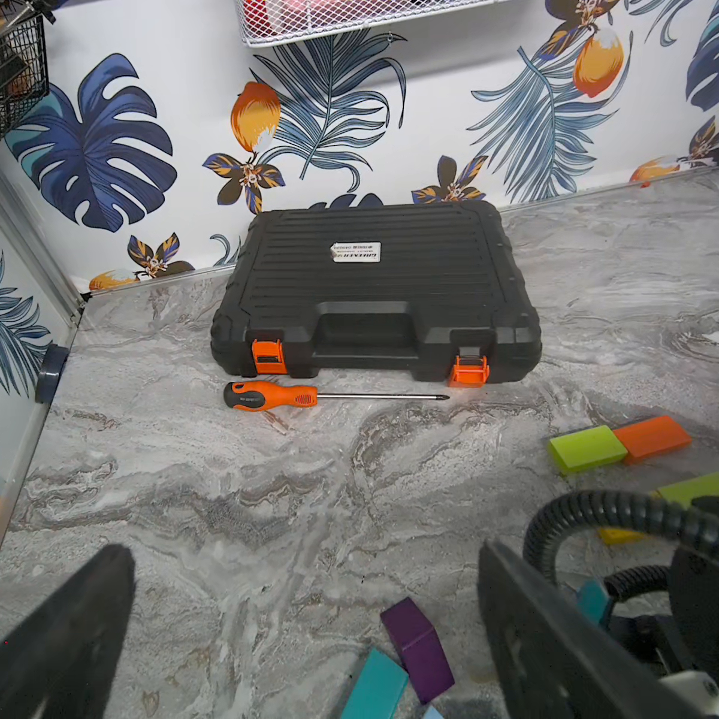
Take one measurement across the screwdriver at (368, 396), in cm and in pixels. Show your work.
True size ≈ 25.8 cm
Endpoints: (223, 396), (448, 396)
Size in the image = 448 - 223 = 225 px
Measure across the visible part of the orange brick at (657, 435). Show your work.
True size ≈ 6.0 cm
Endpoints: (625, 446), (682, 428)
Size in the image = √((682 - 625)² + (446 - 428)²) = 60 px
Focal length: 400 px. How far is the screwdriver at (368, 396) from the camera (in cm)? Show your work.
Depth = focal length × true size / size in the image = 400 × 25.8 / 225 = 45.9 cm
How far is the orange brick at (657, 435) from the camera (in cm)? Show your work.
Depth = focal length × true size / size in the image = 400 × 6.0 / 60 = 40.0 cm
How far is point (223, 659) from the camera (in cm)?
32.5
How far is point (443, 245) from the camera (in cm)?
52.6
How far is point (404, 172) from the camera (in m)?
0.676
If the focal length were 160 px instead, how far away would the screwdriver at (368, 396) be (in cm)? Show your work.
Depth = focal length × true size / size in the image = 160 × 25.8 / 225 = 18.3 cm
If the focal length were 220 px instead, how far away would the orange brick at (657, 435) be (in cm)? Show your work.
Depth = focal length × true size / size in the image = 220 × 6.0 / 60 = 22.0 cm
